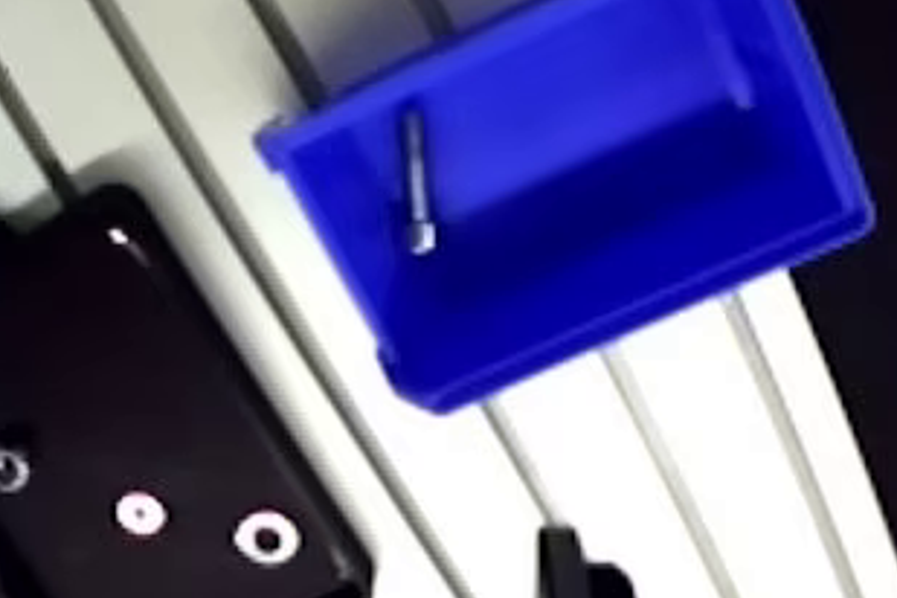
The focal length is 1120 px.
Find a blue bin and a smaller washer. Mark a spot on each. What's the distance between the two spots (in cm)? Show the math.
Blue bin: at (642, 161), depth ≈ 38.8 cm
Smaller washer: at (262, 535), depth ≈ 44.7 cm
Gap across the image ≈ 20.1 cm
Depth gap = 44.7 - 38.8 = 5.9 cm
Total distance = √(gap across the image² + depth gap²) = √(20.1² + 5.9²) = 20.9 cm
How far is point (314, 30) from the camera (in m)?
0.369
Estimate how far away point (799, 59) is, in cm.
30.5
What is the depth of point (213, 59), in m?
0.372
